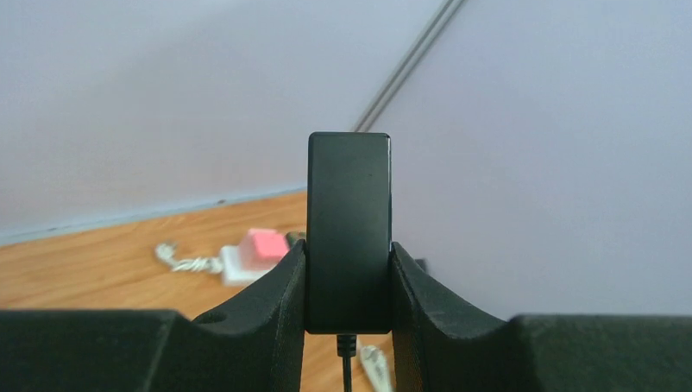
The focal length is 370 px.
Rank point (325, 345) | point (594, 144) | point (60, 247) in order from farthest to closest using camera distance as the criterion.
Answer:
point (325, 345) → point (594, 144) → point (60, 247)

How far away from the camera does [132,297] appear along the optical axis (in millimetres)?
612

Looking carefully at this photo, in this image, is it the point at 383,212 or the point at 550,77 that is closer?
the point at 383,212

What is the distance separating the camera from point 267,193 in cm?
95.5

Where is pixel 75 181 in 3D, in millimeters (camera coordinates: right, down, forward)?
(-417, -22, 575)

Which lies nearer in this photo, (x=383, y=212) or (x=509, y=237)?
(x=383, y=212)

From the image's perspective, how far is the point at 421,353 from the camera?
73mm

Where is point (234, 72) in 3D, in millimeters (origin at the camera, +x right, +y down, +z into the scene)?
(-178, -198, 597)

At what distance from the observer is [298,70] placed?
26.81 inches

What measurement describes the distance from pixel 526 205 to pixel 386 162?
0.71m

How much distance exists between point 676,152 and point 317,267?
0.72 metres

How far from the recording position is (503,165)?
76.5cm

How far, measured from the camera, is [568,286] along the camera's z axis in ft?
2.36

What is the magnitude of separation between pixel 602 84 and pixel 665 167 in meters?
0.17

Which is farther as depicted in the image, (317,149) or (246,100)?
(246,100)

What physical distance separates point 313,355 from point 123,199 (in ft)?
1.48

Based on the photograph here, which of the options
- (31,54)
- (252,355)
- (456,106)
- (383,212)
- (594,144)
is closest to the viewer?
(252,355)

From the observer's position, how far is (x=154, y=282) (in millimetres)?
647

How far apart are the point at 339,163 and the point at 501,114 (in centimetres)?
71.7

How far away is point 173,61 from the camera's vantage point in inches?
20.48

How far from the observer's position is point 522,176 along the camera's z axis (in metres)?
0.74

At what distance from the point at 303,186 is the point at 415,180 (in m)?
0.33

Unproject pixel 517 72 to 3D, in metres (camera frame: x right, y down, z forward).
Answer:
(0.337, -0.241, 0.723)
